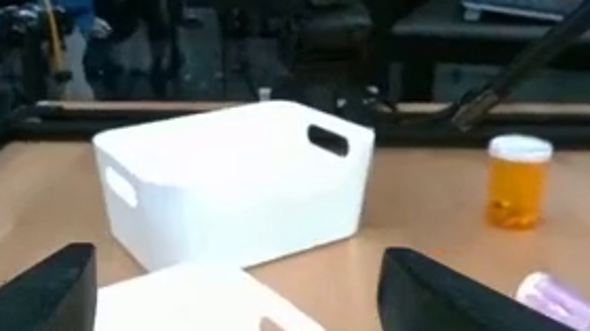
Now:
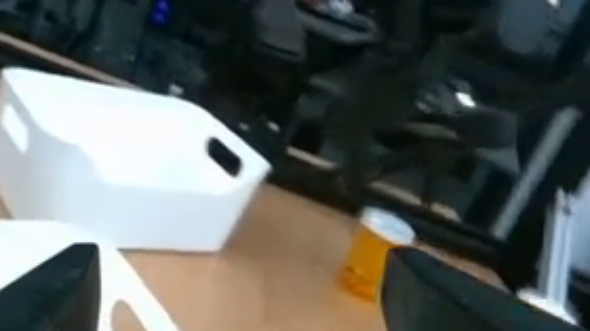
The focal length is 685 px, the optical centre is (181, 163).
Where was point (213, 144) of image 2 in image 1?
[314, 131]
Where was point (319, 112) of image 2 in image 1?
[406, 62]
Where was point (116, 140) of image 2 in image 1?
[220, 162]
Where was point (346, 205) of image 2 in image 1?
[472, 141]
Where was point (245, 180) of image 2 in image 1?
[356, 155]
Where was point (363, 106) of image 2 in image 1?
[448, 39]
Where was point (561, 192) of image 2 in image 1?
out of view
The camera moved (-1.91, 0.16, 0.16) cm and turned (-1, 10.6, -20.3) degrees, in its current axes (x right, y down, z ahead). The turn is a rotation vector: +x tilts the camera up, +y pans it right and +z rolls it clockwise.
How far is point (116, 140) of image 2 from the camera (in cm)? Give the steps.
In image 1: (220, 162)
Lens distortion: small
Without the rotation = (220, 162) rotated by (1, -10.6, 20.3) degrees = (95, 142)
Parallax in x = 95 - 116 = -21 px
Pixels from centre = 95 - 181 = -86 px
Depth = (focal length · move right - pixels from centre · move ahead) / parallax = (685 · (-1.91) - (-86) · 0.16) / (-21) = (-1308.35 - (-13.76)) / (-21) = -1294.59 / (-21) = 61.6 cm
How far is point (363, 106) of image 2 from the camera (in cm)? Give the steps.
In image 1: (448, 39)
Lens distortion: small
Without the rotation = (448, 39) rotated by (1, -10.6, 20.3) degrees = (340, 108)
Parallax in x = 340 - 363 = -23 px
Pixels from centre = 340 - 181 = 159 px
Depth = (focal length · move right - pixels from centre · move ahead) / parallax = (685 · (-1.91) - 159 · 0.16) / (-23) = (-1308.35 - 25.44) / (-23) = -1333.79 / (-23) = 58.0 cm
